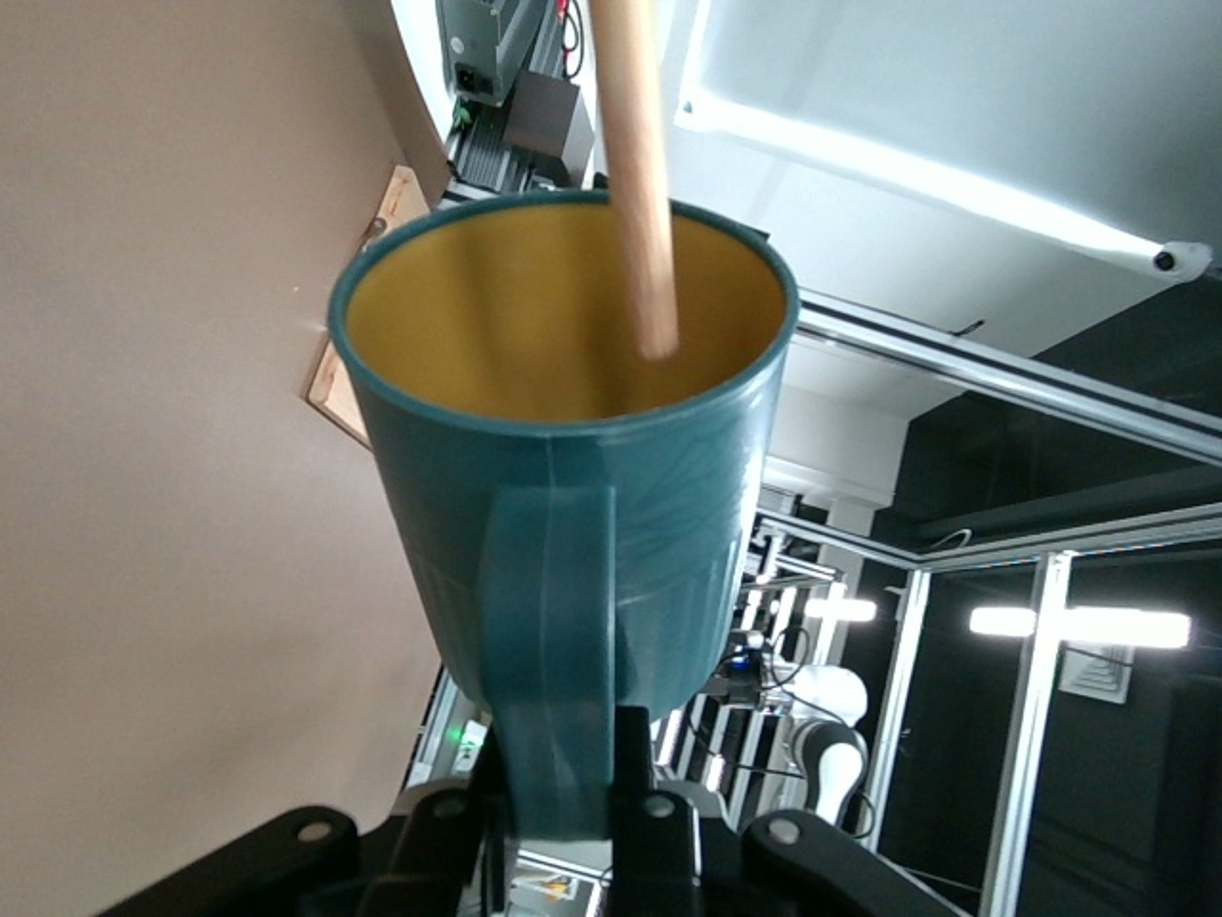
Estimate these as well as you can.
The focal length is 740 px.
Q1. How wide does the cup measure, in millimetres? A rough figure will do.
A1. 67

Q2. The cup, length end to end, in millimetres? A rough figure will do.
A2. 111

